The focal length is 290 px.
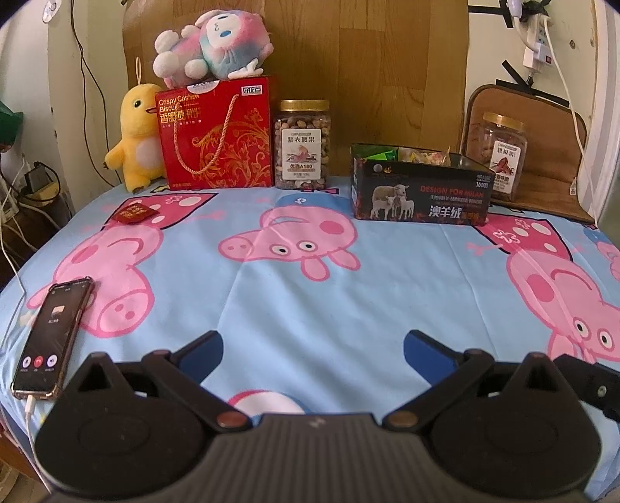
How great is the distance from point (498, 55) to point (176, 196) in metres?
0.713

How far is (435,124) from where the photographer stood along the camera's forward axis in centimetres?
51.7

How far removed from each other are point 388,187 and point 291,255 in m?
0.154

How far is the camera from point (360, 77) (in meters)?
0.475

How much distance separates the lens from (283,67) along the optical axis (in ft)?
1.548

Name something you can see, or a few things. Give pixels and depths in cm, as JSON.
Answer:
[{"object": "gold-lidded nut jar", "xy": [303, 145], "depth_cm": 43.2}, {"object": "cartoon-pig cloth", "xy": [310, 293], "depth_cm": 26.1}, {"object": "red biscuit gift bag", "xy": [215, 133], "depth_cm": 42.7}, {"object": "yellow plush duck", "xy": [133, 145], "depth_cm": 43.9}, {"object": "brown cushion", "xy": [543, 154], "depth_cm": 48.7}, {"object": "black open-top box", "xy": [420, 191], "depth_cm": 35.3}]

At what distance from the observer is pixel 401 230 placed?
1.172 feet

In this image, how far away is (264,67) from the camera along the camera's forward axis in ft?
1.547

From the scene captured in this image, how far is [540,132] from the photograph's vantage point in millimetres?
458

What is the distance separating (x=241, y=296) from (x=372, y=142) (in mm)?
451

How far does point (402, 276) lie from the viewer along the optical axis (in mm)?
282

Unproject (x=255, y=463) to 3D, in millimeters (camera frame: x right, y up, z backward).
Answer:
(-11, -37, -44)

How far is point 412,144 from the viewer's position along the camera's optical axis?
1.798ft

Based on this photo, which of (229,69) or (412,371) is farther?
(229,69)

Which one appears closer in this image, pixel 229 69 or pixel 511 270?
pixel 511 270

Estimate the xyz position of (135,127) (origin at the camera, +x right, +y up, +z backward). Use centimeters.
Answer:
(-33.9, 25.8, -41.4)

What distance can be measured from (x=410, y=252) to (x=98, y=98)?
2.641 ft

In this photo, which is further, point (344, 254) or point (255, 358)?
point (344, 254)
